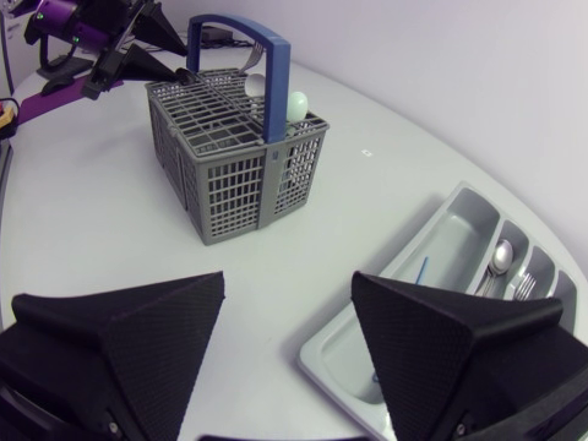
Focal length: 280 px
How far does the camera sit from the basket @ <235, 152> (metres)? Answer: 0.217
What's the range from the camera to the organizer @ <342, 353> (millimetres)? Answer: 233
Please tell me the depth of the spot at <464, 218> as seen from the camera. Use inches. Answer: 15.1
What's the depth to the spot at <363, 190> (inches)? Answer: 16.0
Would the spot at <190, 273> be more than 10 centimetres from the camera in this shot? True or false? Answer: True.
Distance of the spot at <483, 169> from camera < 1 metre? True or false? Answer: True.
